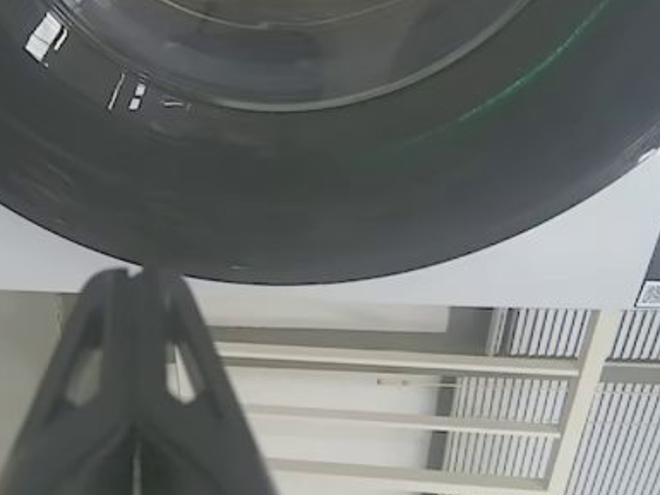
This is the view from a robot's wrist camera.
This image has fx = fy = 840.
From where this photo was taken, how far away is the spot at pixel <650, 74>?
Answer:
40.1 centimetres
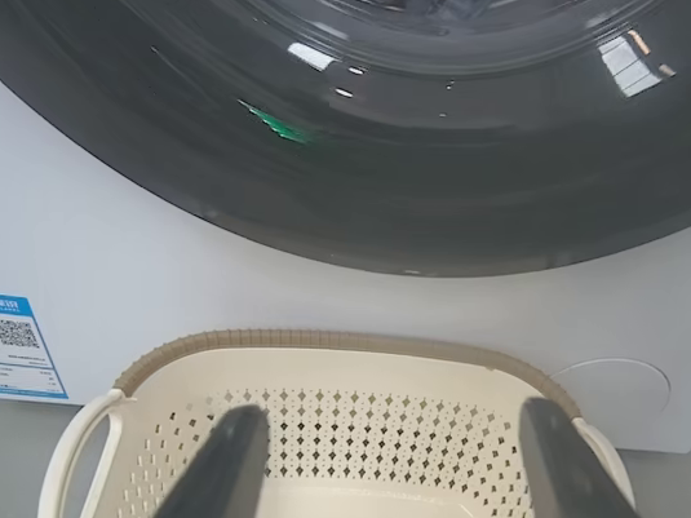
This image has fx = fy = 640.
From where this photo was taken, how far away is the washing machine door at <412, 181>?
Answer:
30.4 centimetres
